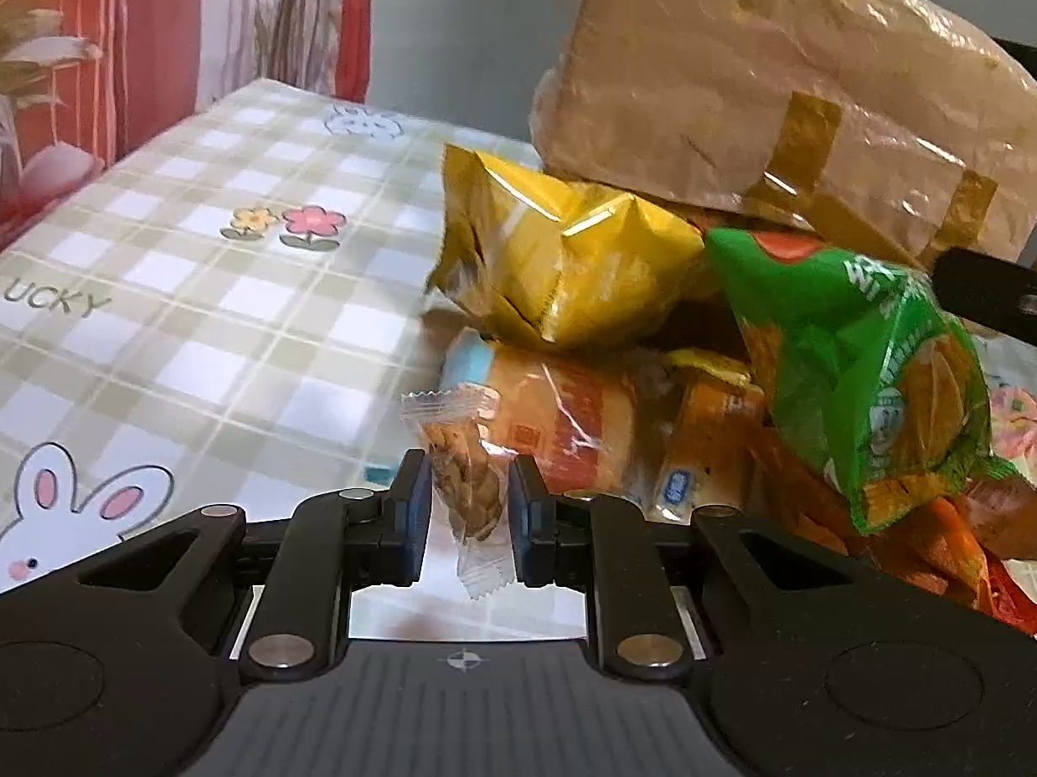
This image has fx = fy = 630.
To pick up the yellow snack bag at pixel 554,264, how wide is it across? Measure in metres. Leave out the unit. 0.073
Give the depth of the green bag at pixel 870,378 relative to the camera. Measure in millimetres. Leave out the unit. 160
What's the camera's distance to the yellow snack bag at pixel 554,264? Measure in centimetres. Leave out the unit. 24.8
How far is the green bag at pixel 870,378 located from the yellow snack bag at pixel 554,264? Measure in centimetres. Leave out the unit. 12.9
